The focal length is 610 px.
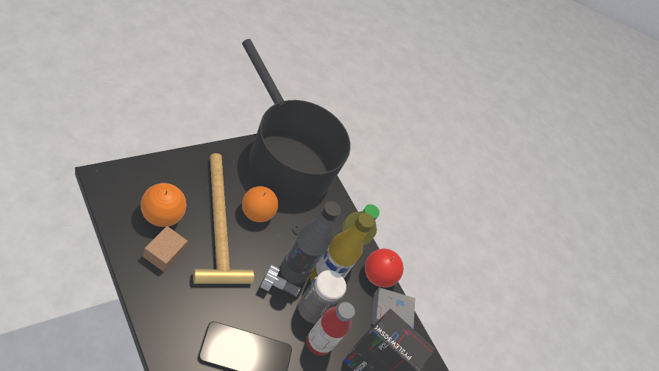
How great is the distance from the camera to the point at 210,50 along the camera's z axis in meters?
2.41

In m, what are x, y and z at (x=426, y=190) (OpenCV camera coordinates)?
(0.376, 0.019, 2.363)

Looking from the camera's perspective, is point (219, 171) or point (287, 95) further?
point (287, 95)

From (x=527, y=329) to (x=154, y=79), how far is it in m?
1.61

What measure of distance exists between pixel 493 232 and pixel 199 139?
45.82 inches

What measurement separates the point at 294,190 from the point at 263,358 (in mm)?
355

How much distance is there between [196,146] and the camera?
131.6cm

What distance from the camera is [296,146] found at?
140.6 cm

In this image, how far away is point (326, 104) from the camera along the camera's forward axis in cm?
245.5

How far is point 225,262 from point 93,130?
3.585 feet

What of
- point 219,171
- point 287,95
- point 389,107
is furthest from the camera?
point 389,107

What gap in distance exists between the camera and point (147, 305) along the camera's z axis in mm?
1080

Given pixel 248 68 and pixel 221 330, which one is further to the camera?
pixel 248 68

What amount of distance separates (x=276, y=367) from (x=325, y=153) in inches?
20.64

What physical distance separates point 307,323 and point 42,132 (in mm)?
1252

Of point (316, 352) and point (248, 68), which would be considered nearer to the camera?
point (316, 352)

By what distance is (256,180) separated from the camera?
1312 mm

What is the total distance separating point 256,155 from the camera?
1.28 metres

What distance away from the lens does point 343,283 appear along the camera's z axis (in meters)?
1.11

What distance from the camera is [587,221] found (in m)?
2.57

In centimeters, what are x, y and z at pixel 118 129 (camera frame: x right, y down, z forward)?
(-71.1, -18.7, 204.9)

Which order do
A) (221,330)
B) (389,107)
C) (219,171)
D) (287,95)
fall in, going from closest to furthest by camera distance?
(221,330) < (219,171) < (287,95) < (389,107)

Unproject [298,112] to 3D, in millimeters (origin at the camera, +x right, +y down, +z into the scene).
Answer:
(-69, -164, 1364)
